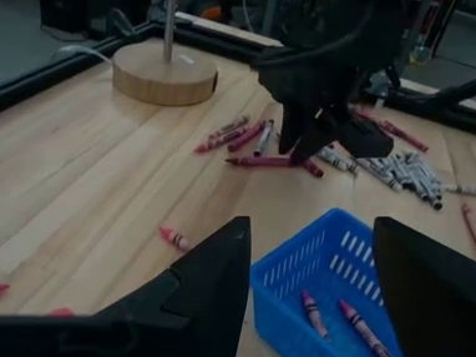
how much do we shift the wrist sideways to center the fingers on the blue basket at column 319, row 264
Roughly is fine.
From here, 2 centimeters to the right.
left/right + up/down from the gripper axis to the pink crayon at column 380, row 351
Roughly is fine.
Move 6 centimeters to the right and 17 centimeters down to align with the pink crayon at column 380, row 351.
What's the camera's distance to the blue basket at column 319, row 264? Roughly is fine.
It's roughly 33 centimeters from the lens.
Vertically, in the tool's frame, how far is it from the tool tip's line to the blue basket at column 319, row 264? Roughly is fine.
I'd say 13 centimeters down.
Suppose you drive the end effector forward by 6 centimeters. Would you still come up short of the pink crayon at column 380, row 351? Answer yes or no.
Yes
